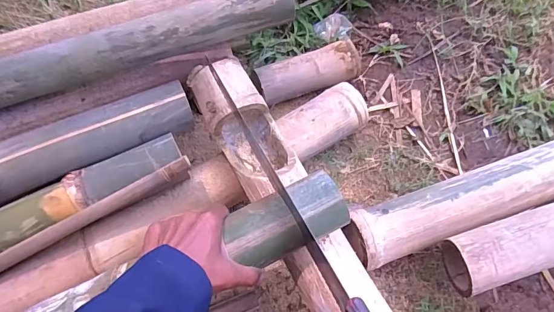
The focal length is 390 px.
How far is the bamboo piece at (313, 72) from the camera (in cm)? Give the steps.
Opposite edges: (256, 89), (359, 54)
Real size ≈ 21.3 cm
Size in pixels = √((359 − 256)² + (89 − 54)²) = 109 px
Depth = focal length × real size ÷ size in pixels = 390 × 21.3 ÷ 109 = 76.2 cm
